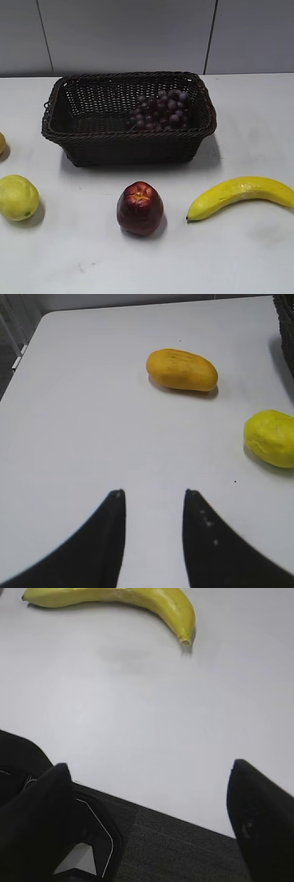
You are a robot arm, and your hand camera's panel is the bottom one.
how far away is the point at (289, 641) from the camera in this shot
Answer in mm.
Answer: 345 millimeters, roughly.
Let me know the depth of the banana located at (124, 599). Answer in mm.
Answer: I'd estimate 334 millimeters.
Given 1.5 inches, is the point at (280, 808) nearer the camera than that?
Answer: No.
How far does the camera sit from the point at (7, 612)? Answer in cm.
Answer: Roughly 35 centimeters.
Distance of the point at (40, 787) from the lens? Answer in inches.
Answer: Somewhere near 4 inches.
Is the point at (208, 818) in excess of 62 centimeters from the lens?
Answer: No.
